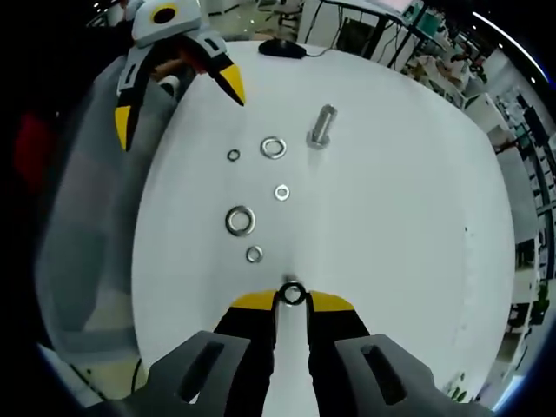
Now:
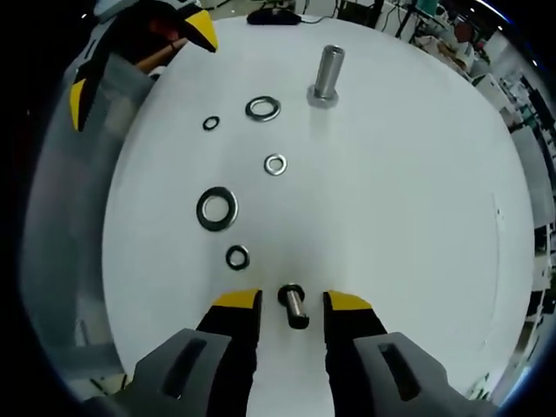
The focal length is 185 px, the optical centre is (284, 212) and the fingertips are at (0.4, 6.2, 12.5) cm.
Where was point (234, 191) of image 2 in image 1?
[252, 209]
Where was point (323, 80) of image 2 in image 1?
[319, 130]
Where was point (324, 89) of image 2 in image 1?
[319, 136]
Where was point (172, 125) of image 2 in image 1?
[199, 151]
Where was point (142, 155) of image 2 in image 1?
[172, 173]
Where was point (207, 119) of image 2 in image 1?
[230, 151]
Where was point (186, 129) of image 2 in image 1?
[211, 157]
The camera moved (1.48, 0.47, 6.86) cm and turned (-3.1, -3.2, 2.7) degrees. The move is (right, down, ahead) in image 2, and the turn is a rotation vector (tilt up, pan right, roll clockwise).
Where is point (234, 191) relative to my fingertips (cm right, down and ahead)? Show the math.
In image 1: (252, 209)
Lens distortion: small
Without the rotation = (252, 209) rotated by (3.1, 3.2, -2.7) degrees = (262, 200)
Shift in x = 262 - 234 = 28 px
Pixels from centre = 262 - 284 = -22 px
Depth = (focal length * move right - pixels from centre * move ahead) / shift = (185 * 1.48 - (-22) * 6.86) / 28 = (273.8 - (-150.92)) / 28 = 424.72 / 28 = 15.2 cm
Right of the camera ~ -4.3 cm
Down from the camera ~ -1.8 cm
Offset = (right, down, depth) - fingertips = (-4.3, -1.8, 15.2) - (0.4, 6.2, 12.5) = (-4.7, -8.0, 2.7) cm
Is that point where the fingertips would close? no
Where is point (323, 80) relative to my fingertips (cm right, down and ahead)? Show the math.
In image 1: (319, 130)
Lens distortion: too large to triangulate
Depth ~ 13.7 cm
Right of the camera ~ 3.6 cm
Down from the camera ~ -12.3 cm
Offset = (right, down, depth) - fingertips = (3.6, -12.3, 13.7) - (0.4, 6.2, 12.5) = (3.2, -18.5, 1.2) cm
Is that point where the fingertips would close? no
